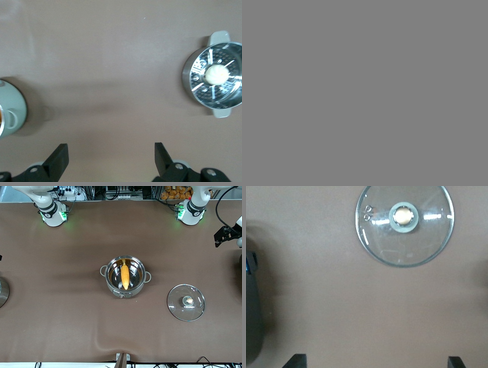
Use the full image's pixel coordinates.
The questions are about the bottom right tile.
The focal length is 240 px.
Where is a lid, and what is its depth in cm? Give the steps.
Position in the image: (431, 243)
Edges: (355, 217), (454, 217)
Span in the image = 454 - 355 = 99 px
Physical span ~ 24.5 cm
Distance from the camera = focal length * physical span / span in the image = 240 * 24.5 / 99 = 59.4 cm
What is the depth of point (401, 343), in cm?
63.3
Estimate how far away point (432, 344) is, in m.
0.629
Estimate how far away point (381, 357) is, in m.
0.641
